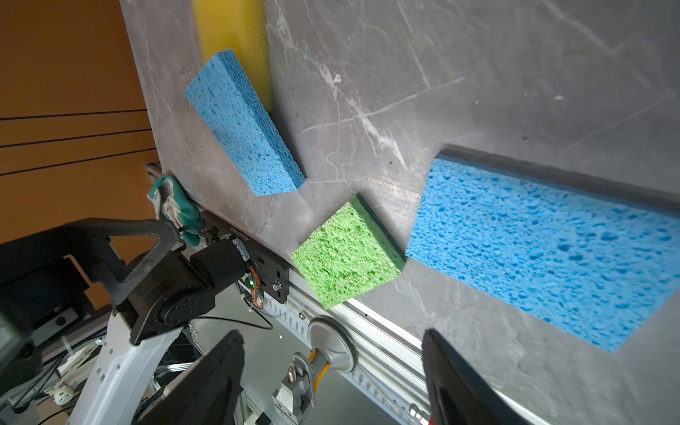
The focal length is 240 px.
[request] Let's figure out how wide the green sponge located at (348, 259) is.
[reply] About 6.9cm
[request] What is the Euclidean distance between the blue sponge located at (220, 93) and the small yellow sponge located at (230, 21)?
[reply] About 5.5cm
[request] Along the viewing direction, how far away is the small yellow sponge located at (230, 21)?
[reply] About 19.8cm
[request] What is the distance between the camera and the blue sponge located at (220, 93)?
[reply] About 20.3cm
